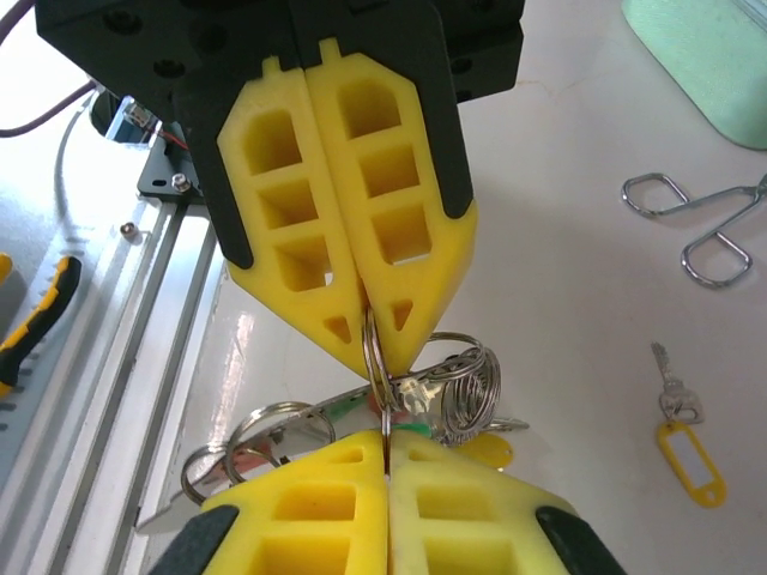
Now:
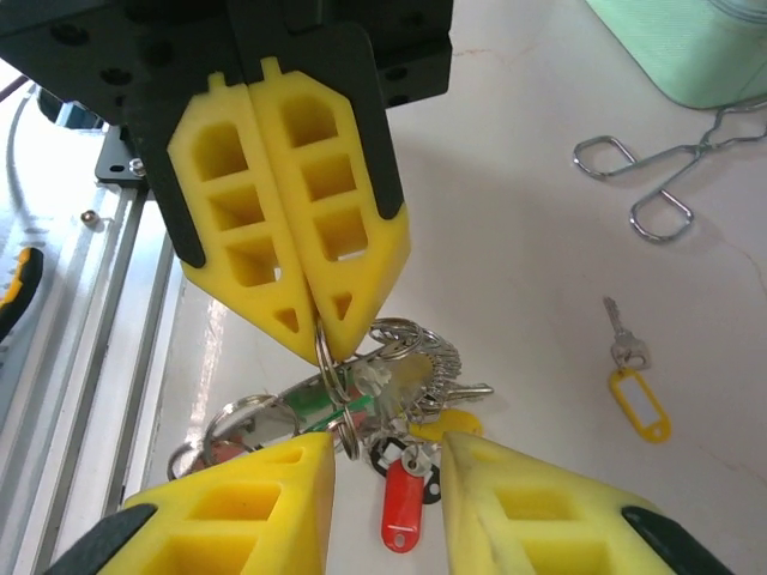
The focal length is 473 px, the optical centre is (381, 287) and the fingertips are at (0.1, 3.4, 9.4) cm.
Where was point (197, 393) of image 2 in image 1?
[218, 414]
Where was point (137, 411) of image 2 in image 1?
[159, 429]
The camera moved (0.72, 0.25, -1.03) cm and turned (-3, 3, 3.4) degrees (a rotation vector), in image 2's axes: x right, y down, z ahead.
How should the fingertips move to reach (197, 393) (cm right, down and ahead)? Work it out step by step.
Same point in image 1: (218, 414)
Lens distortion: small
Without the rotation = (218, 414) rotated by (3, -3, -3.4) degrees = (199, 400)
Parallax in y = 400 - 393 = 7 px, too small to triangulate
Depth by eye ≈ 28.9 cm
Right of the camera = (x - centre x) · depth / focal length = (197 - 381) · 28.9 / 473 = -11.2 cm
Down from the camera = (y - centre y) · depth / focal length = (393 - 287) · 28.9 / 473 = 6.5 cm
From the fingertips = (right, down, depth) - fingertips = (-11.2, 6.5, 28.9) - (0.1, 3.4, 9.4) = (-11.3, 3.1, 19.5) cm
Between the fingers? no
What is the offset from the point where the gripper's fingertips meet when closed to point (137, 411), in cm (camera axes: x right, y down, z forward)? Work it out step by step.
Same point in image 1: (159, 429)
Lens distortion: small
Without the rotation = (159, 429) rotated by (3, -3, -3.4) degrees = (140, 419)
Parallax in y = 419 - 411 = 8 px, too small to triangulate
Depth by eye ≈ 28.4 cm
Right of the camera ≈ -14.8 cm
Down from the camera ≈ 7.5 cm
From the fingertips = (right, down, depth) - fingertips = (-14.8, 7.5, 28.4) - (0.1, 3.4, 9.4) = (-14.9, 4.1, 19.0) cm
Between the fingers? no
